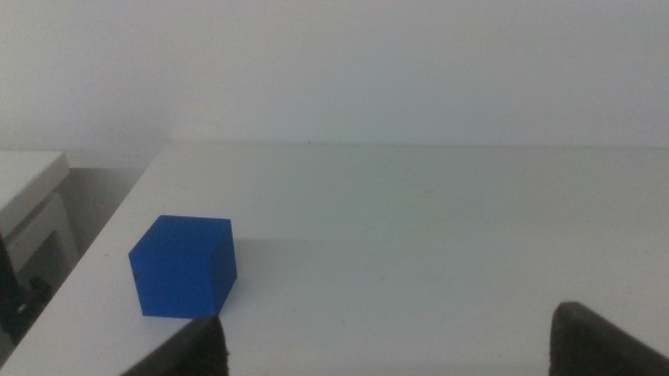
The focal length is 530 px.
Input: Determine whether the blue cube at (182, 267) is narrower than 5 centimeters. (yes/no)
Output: No.
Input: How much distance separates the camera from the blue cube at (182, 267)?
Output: Approximately 34.4 centimeters.
